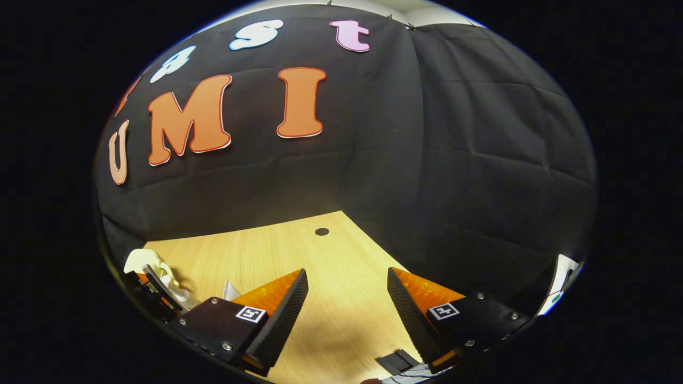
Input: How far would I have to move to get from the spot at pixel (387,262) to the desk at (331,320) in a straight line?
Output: approx. 0.245 metres
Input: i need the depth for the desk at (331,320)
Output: approx. 0.265 metres
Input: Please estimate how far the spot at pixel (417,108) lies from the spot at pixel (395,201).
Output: approx. 0.468 metres
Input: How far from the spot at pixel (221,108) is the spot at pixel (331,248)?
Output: approx. 0.640 metres
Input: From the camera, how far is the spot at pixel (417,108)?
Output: approx. 0.555 metres
